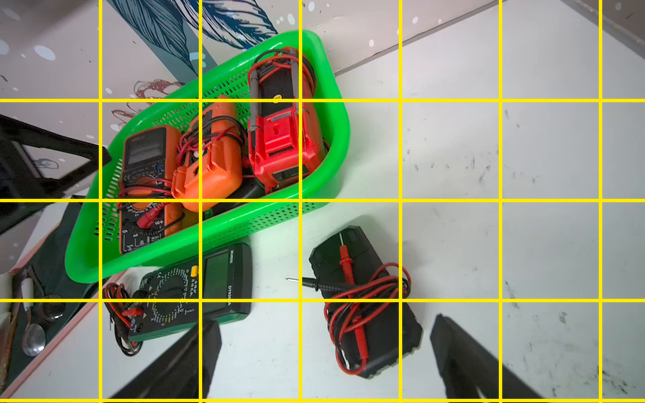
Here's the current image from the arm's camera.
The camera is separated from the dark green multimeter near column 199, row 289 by 0.275 m.
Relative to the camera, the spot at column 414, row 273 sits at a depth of 0.230 m.
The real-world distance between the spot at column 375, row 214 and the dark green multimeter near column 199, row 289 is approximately 0.230 m.
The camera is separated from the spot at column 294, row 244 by 0.289 m.
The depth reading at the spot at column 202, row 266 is 0.289 m.
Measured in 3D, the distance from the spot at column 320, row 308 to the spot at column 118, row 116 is 0.553 m.
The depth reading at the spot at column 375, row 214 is 0.270 m.
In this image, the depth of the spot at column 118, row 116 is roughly 0.471 m.
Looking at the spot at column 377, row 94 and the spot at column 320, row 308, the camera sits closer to the spot at column 320, row 308.
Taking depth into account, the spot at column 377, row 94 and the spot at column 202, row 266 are 0.340 m apart.
